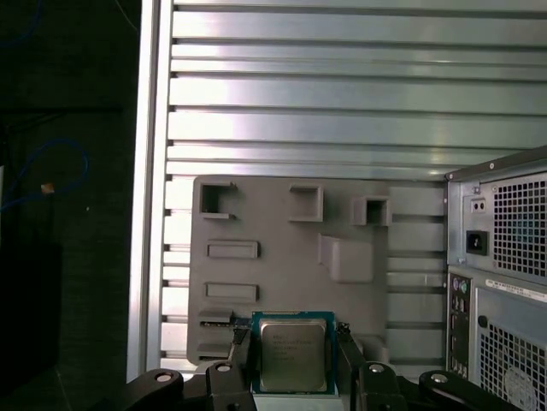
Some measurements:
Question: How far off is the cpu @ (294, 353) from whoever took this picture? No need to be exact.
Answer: 15 centimeters

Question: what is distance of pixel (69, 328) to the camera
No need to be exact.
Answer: 122 centimeters

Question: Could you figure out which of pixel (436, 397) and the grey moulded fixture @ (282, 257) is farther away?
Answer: the grey moulded fixture @ (282, 257)

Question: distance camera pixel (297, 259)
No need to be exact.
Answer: 37 centimeters

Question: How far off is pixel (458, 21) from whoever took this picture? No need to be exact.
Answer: 39 centimeters

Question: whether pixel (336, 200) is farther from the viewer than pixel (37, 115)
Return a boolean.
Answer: false

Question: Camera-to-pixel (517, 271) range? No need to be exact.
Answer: 28 centimeters

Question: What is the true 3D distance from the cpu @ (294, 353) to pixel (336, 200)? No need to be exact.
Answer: 25 centimeters

